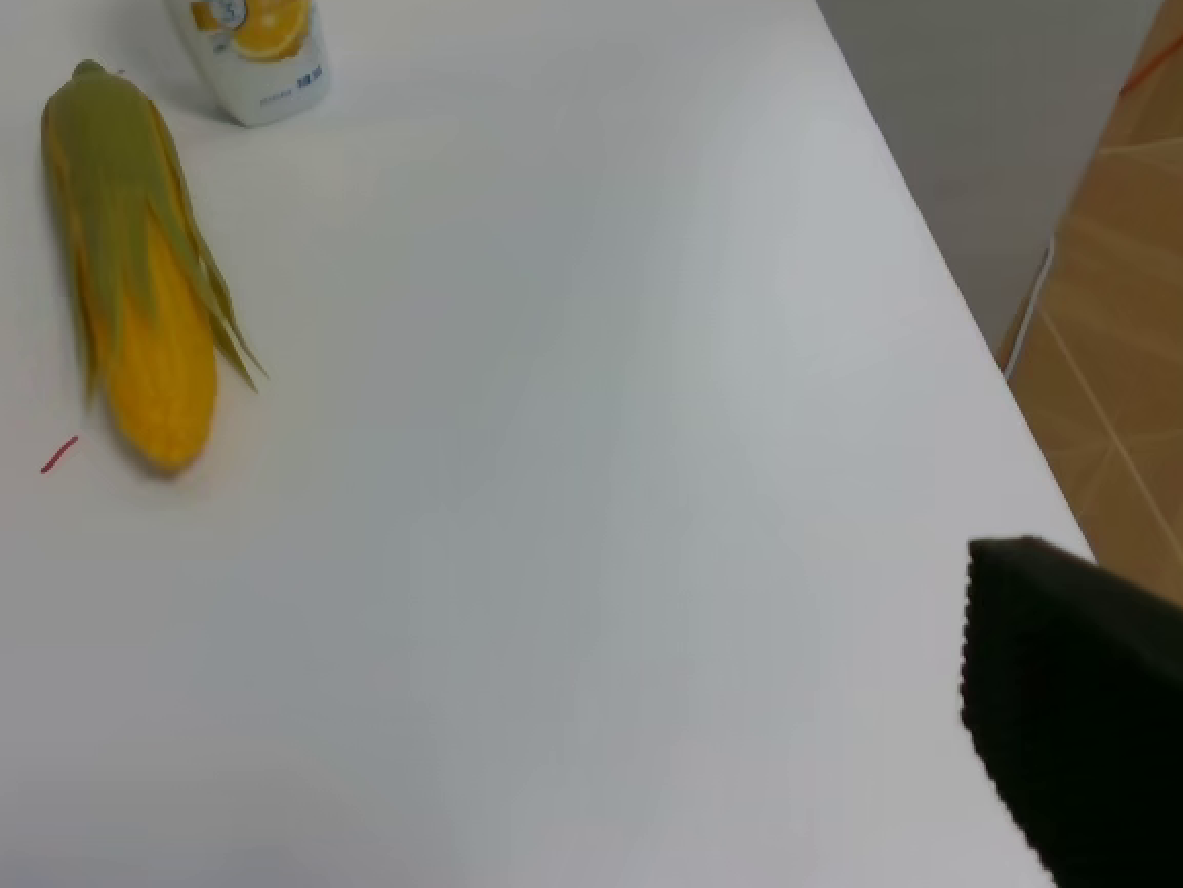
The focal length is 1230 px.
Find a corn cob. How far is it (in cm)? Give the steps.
Position in the image: (132, 306)
Edge pixels: (72, 288), (201, 241)
Size in the image = √((201 − 72)² + (288 − 241)²) = 137 px
Physical size ≈ 4.7 cm
Depth = focal length × physical size / size in the image = 1230 × 4.7 / 137 = 42.2 cm
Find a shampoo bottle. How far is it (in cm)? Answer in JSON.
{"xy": [236, 5], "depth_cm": 46.3}
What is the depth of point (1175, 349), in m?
1.247
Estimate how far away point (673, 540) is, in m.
0.396
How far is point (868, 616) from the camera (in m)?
0.378
